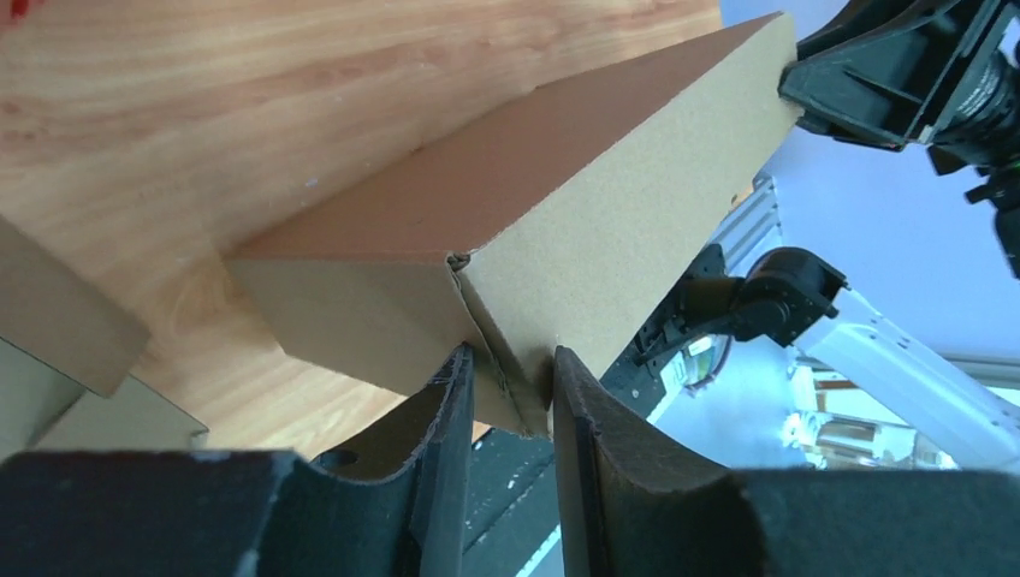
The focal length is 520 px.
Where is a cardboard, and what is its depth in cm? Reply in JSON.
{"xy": [508, 247], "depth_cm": 13.8}
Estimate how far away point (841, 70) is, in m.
0.280
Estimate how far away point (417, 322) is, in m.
0.159
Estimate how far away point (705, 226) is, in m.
0.218
